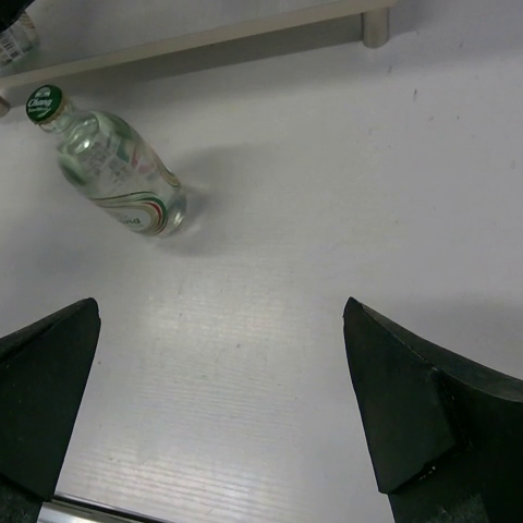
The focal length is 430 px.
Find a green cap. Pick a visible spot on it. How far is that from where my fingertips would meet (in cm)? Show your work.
Where the fingertips would meet: pixel (219, 312), depth ~ 14.9 cm
Green cap: pixel (44, 104), depth ~ 26.6 cm
Ahead = object depth - fingertip depth = 26.6 - 14.9 = 11.7 cm
Right of the fingertips ~ -11.4 cm
Down from the fingertips ~ -11.6 cm
Straight-line distance = sqrt(ahead**2 + right**2 + down**2) = sqrt(11.7**2 + (-11.4)**2 + (-11.6)**2) = 20.0 cm
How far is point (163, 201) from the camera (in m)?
0.360
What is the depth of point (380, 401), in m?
0.111
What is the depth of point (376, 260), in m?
0.338
